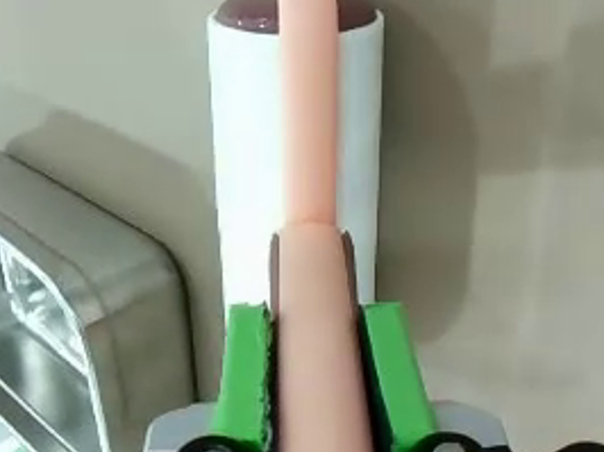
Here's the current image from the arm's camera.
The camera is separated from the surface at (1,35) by 373 mm.
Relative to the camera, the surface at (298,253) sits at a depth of 163 mm.
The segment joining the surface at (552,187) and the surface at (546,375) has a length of 57 mm.
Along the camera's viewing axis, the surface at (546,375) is 222 mm out.
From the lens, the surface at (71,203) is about 351 mm away.
